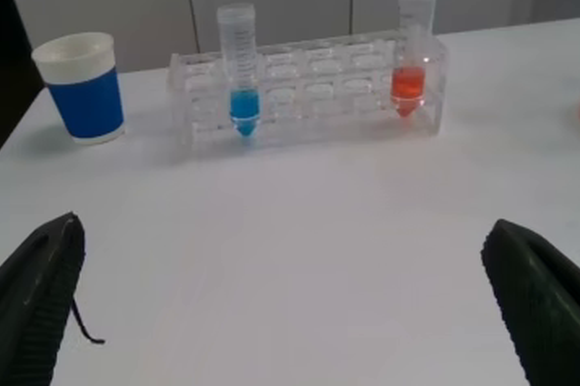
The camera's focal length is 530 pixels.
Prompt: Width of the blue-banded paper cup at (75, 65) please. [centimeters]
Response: 6

